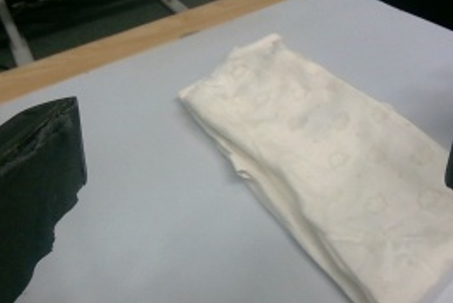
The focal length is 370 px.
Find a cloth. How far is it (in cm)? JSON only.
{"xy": [322, 151], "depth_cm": 29.8}
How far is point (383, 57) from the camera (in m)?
0.423
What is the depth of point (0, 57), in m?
1.616
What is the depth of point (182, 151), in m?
0.323
